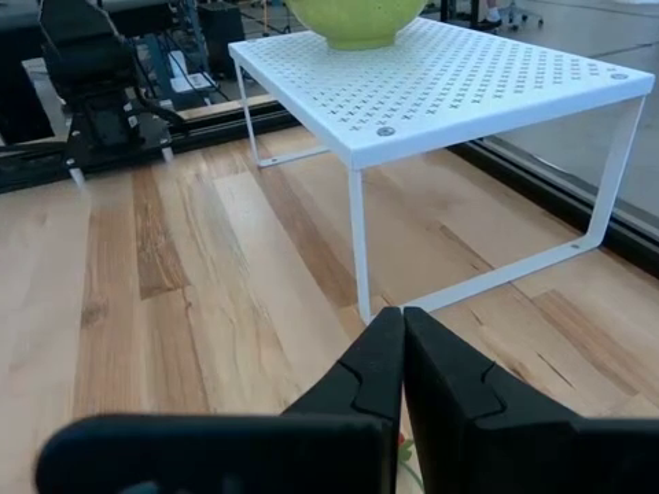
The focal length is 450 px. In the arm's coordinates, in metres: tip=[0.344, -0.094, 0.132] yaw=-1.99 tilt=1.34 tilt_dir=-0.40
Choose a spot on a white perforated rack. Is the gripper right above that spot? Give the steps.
White perforated rack: pixel (461, 84)
Spot straight below the gripper: below the image
Error right in the image ≈ 0.057 m
Error up in the image ≈ 0.231 m
Image right, in the arm's axes = (cos(yaw), sin(yaw)) = (cos(-1.99), sin(-1.99)) = (-0.407, -0.913)
Image up, in the arm's axes = (-sin(yaw), cos(yaw)) = (0.913, -0.407)
Move = error right × image right + error up × image up = 0.057 × (-0.407, -0.913) + 0.231 × (0.913, -0.407) = (0.188, -0.146) m
New position = tip + move = (0.344, -0.094) + (0.188, -0.146) = (0.532, -0.240) m
Length of the move = √(0.188² + (-0.146)²) = 0.238 m
Lined up (within 0.02 m)? 0.238 ≥ 0.02, so no
